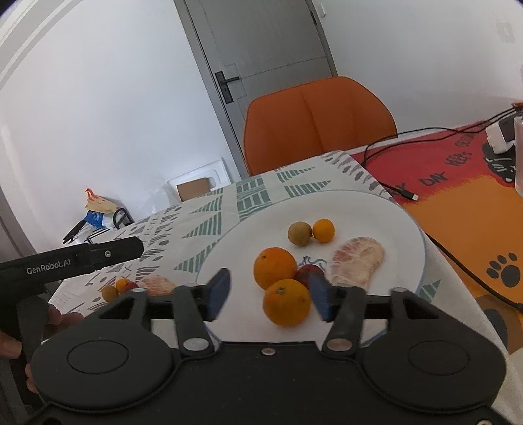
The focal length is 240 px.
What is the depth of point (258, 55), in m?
1.36
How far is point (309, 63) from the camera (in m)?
1.41
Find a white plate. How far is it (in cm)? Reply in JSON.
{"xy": [356, 214], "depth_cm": 24.6}
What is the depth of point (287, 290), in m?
0.17
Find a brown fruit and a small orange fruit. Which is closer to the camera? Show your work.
Brown fruit: pixel (300, 232), depth ≈ 24.4 cm
Small orange fruit: pixel (286, 300), depth ≈ 17.1 cm
Compare the depths: 17.1 < 24.4
Closer to the camera: small orange fruit
